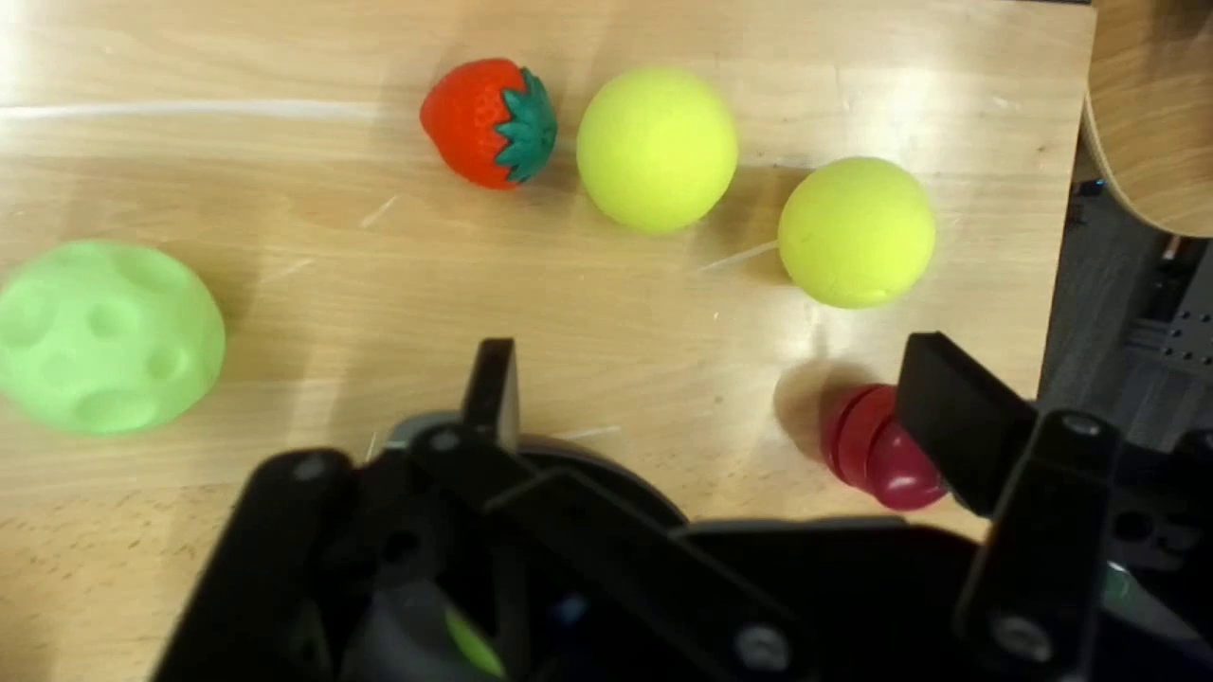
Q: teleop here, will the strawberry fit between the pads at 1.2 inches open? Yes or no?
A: No
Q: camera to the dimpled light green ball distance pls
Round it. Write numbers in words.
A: Eight inches
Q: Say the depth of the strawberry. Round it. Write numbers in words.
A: Nine inches
